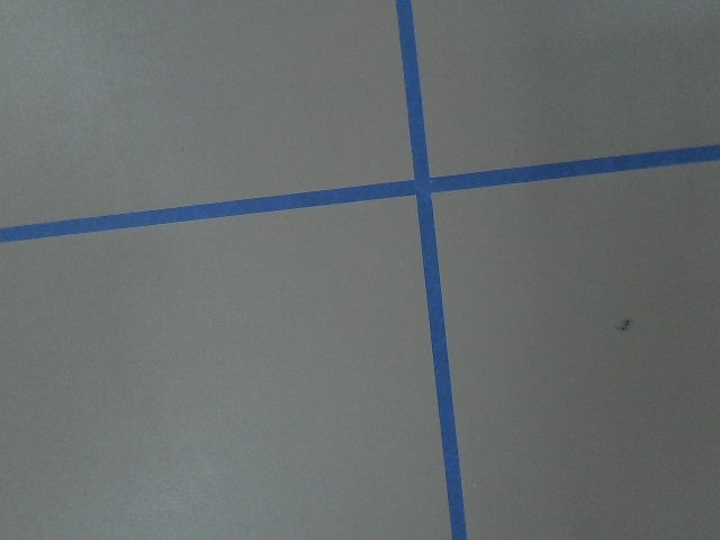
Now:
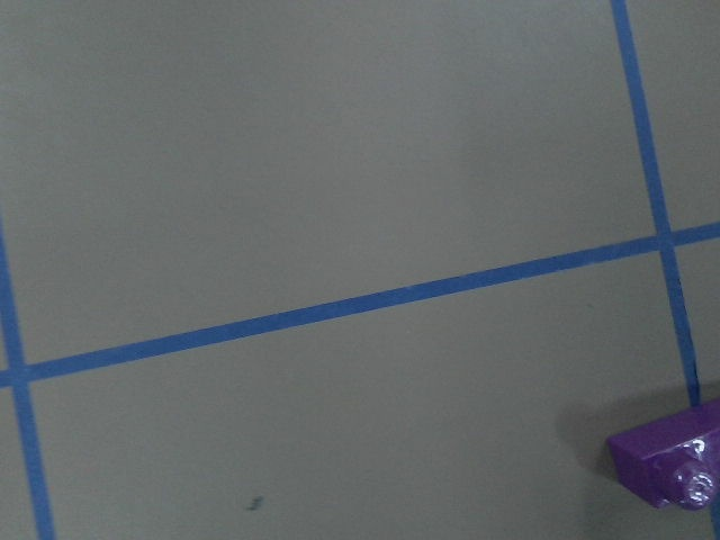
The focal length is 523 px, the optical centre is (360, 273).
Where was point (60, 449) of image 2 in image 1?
[454, 255]
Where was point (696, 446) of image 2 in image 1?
out of view
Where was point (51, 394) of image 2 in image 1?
[451, 205]
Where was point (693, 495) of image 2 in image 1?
out of view
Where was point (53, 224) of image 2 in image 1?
[467, 51]
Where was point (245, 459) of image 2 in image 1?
[620, 282]
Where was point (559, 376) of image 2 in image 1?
out of view
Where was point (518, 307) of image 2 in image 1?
out of view
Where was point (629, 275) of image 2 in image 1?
out of view
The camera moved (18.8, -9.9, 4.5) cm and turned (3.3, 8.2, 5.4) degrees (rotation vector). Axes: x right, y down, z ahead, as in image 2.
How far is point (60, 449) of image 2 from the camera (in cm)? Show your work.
Match in image 1: (454, 255)
Lens distortion: small
With the camera's turn undone = (454, 255) rotated by (-3.3, -8.2, -5.4) degrees = (378, 280)
Shift in x = 378 - 60 = 318 px
Pixels from centre = 378 - 360 = 18 px
Depth = (focal length × move right - pixels from centre × move ahead) / shift = (523 × 18.8 - 18 × 4.5) / 318 = (9832.4 - 81) / 318 = 9751.4 / 318 = 30.7 cm
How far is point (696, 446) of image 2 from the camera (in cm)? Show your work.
Match in image 1: out of view, so can't triangulate
Depth ≈ 29.6 cm
